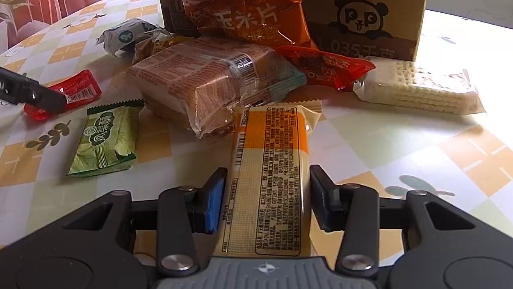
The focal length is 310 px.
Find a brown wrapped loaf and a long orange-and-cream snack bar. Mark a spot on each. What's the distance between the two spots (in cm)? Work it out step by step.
Brown wrapped loaf: at (208, 79), depth ≈ 18.9 cm
Long orange-and-cream snack bar: at (269, 173), depth ≈ 12.0 cm
Gap across the image ≈ 5.7 cm
Depth gap = 18.9 - 12.0 = 6.9 cm
Straight-line distance = sqrt(gap across the image^2 + depth gap^2) = sqrt(5.7^2 + 6.9^2) = 8.9 cm
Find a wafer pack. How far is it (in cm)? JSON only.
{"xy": [417, 87], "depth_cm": 21.1}
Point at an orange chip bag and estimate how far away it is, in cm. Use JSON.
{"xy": [245, 1], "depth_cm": 21.7}
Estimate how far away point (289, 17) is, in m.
0.22
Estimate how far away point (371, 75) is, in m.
0.23
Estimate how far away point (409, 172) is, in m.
0.17
